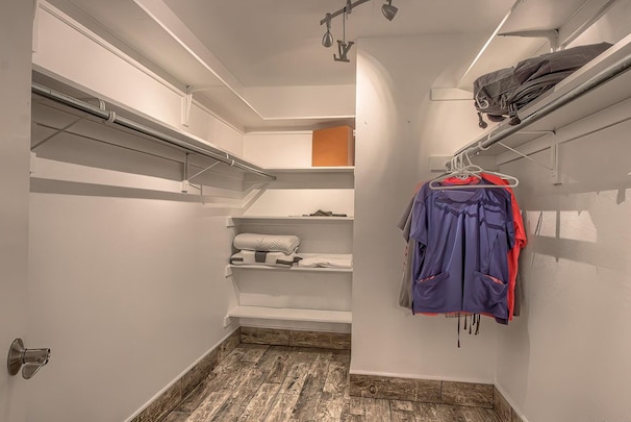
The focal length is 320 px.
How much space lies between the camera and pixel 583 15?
1477mm

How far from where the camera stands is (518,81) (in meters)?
1.31

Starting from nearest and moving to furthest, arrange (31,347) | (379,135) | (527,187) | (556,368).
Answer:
(31,347) < (556,368) < (527,187) < (379,135)

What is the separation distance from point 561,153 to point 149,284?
7.43 feet

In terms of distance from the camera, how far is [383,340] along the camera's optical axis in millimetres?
2340

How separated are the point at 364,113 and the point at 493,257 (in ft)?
4.21

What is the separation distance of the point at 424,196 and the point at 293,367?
185 cm

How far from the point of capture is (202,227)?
8.11 feet

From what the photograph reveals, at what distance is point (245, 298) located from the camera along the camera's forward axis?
129 inches

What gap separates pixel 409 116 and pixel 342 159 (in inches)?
28.4

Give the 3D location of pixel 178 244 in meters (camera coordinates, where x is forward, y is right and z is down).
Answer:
(2.13, -0.91, 0.22)

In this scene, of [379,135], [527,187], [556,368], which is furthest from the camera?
[379,135]

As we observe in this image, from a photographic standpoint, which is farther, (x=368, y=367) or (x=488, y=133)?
(x=368, y=367)

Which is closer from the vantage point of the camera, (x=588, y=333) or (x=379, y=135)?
(x=588, y=333)

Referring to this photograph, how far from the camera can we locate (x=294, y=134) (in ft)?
10.6

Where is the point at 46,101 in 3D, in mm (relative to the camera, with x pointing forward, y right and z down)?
(1203, -1013, -411)

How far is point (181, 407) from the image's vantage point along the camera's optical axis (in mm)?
2115

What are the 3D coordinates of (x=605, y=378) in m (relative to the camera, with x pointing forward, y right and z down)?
(1.24, 1.11, 0.64)

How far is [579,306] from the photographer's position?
4.65 ft

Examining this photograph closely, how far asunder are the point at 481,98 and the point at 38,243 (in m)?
2.01

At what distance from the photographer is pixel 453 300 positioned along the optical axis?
180 centimetres

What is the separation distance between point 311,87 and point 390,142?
123 centimetres
